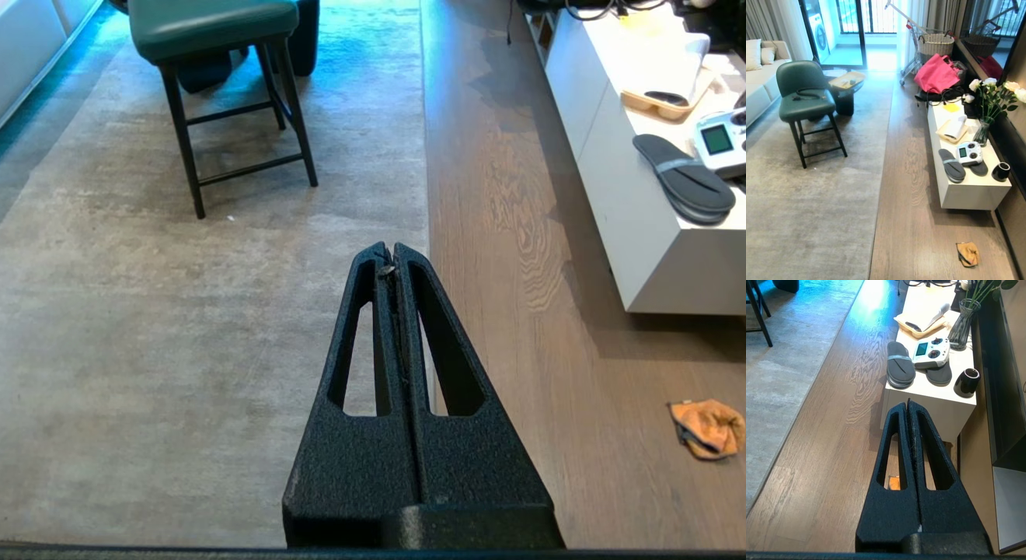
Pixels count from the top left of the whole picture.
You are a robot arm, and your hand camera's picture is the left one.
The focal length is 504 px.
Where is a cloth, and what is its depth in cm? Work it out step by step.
Location: (707, 428)
Edges: (706, 400), (710, 460)
Apparent size = sqrt((710 - 706)**2 + (460 - 400)**2) = 60 px
Physical size ~ 13.7 cm
Distance = focal length * physical size / apparent size = 504 * 13.7 / 60 = 115.1 cm
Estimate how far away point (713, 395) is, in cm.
122.9
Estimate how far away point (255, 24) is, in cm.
126.6
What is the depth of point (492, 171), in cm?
177.7
